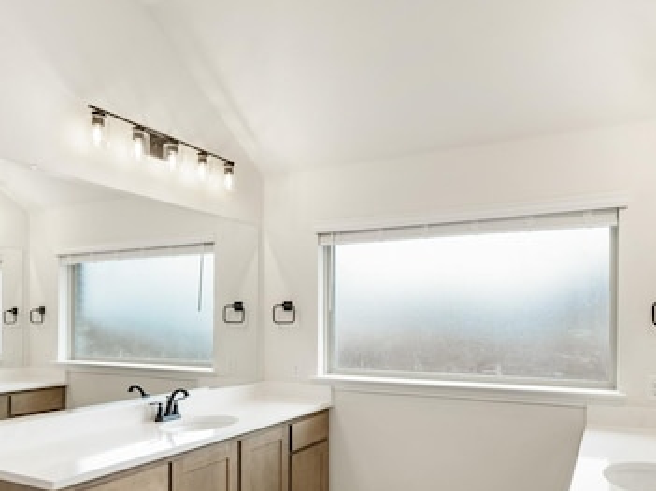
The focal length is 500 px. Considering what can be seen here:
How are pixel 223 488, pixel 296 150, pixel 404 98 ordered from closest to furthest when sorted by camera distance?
pixel 223 488 < pixel 404 98 < pixel 296 150

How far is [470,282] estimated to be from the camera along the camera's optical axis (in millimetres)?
3006

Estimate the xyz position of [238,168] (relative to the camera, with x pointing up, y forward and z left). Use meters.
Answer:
(0.49, 3.50, 0.58)

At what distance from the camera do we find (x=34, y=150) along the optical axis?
239cm

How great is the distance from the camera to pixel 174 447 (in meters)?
2.16

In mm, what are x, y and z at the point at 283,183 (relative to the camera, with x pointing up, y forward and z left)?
(405, 3581, 288)

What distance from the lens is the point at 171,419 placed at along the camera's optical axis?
274 centimetres

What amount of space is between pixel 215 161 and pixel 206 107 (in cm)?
32

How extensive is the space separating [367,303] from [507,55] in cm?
167

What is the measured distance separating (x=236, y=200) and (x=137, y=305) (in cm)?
94

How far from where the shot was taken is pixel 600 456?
190cm

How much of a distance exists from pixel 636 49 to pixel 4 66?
8.93ft

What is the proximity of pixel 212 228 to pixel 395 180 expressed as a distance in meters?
1.20

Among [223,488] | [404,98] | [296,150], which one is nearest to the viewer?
[223,488]

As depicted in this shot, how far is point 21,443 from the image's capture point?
7.05 feet

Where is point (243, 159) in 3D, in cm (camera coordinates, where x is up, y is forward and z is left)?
(55, 353, 54)

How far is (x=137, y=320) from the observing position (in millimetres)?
2981

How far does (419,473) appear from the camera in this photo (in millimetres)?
2844

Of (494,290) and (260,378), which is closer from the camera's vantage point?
(494,290)

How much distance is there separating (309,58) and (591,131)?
1.55 meters

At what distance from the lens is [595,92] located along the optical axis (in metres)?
2.48

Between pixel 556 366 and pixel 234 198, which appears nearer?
pixel 556 366

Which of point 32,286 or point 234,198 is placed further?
point 234,198
